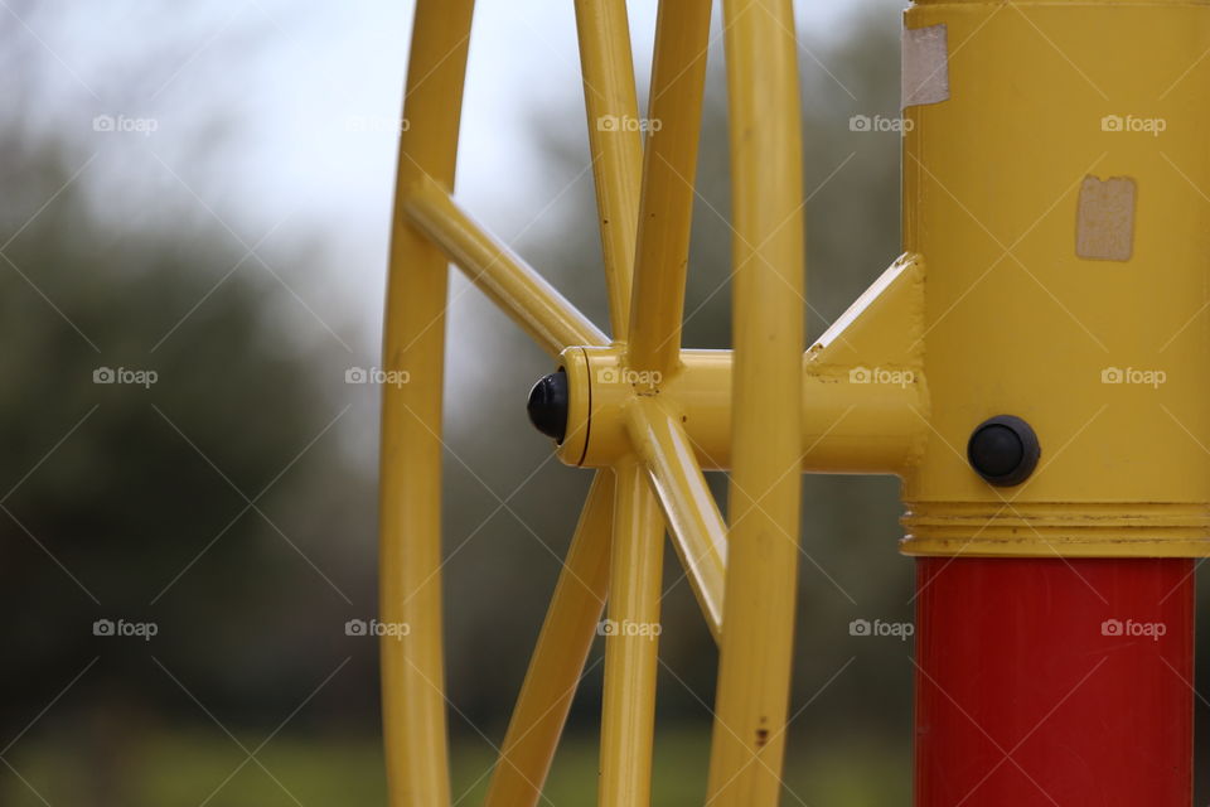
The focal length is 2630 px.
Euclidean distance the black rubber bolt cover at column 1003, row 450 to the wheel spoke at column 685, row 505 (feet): 0.7
